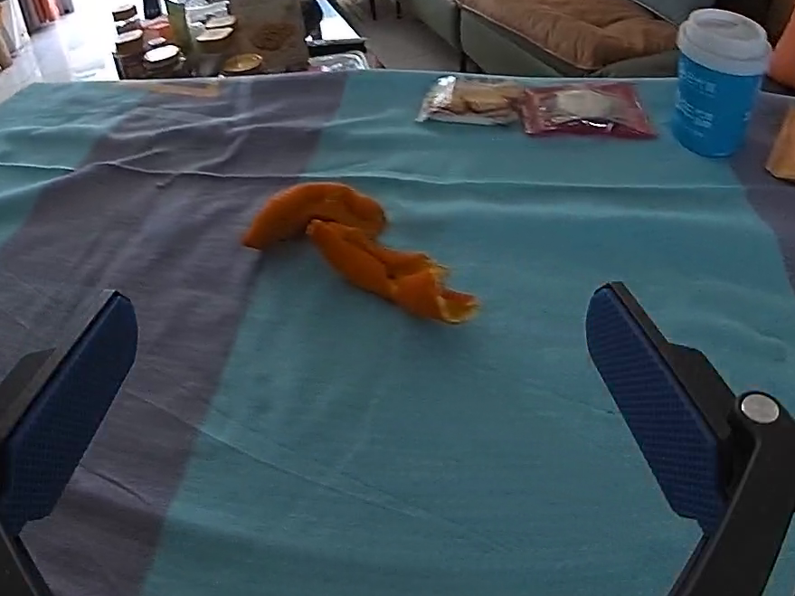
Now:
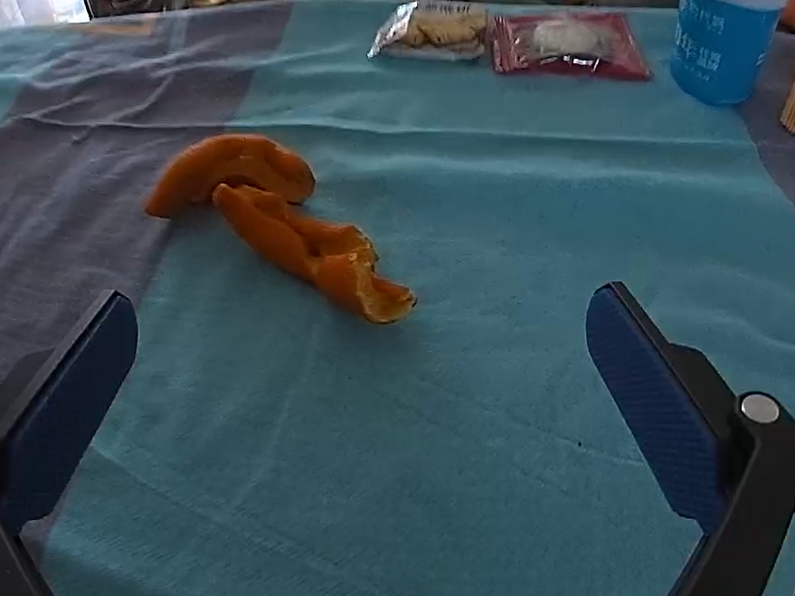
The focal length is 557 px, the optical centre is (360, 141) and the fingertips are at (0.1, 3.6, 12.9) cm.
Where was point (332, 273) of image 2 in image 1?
[409, 290]
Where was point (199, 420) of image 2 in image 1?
[303, 407]
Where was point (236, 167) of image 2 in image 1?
[320, 209]
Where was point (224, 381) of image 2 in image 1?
[323, 376]
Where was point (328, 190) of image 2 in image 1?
[396, 228]
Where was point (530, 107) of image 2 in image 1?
[557, 162]
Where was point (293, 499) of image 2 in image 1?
[388, 463]
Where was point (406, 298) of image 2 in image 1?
[471, 303]
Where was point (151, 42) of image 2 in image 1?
[218, 102]
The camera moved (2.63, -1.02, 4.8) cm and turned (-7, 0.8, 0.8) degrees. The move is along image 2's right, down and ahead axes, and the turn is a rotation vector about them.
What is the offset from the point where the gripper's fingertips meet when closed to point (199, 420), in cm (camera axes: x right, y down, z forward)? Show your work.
Match in image 1: (303, 407)
Lens distortion: too large to triangulate
Depth ~ 14.6 cm
Right of the camera ~ -4.8 cm
Down from the camera ~ 8.3 cm
From the fingertips = (right, down, depth) - fingertips = (-4.8, 8.3, 14.6) - (0.1, 3.6, 12.9) = (-4.9, 4.7, 1.7) cm
If I closed now, would that point be between the fingertips? no
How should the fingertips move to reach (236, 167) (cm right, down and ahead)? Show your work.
Match in image 1: (320, 209)
Lens distortion: small
Without the rotation = (320, 209) rotated by (7, -0.8, -0.8) degrees = (313, 141)
Parallax in x = 313 - 236 = 77 px
Pixels from centre = 313 - 360 = -47 px
Depth = (focal length * move right - pixels from centre * move ahead) / parallax = (557 * 2.63 - (-47) * 4.8) / 77 = (1464.91 - (-225.6)) / 77 = 1690.51 / 77 = 22.0 cm
Right of the camera = (x - centre x) * depth / focal length = (236 - 360) * 22.0 / 557 = -4.9 cm
Down from the camera = (y - centre y) * depth / focal length = (167 - 141) * 22.0 / 557 = 1.0 cm
From the fingertips = (right, down, depth) - fingertips = (-4.9, 1.0, 22.0) - (0.1, 3.6, 12.9) = (-5.0, -2.6, 9.1) cm
If I closed now, would that point be between the fingertips? no
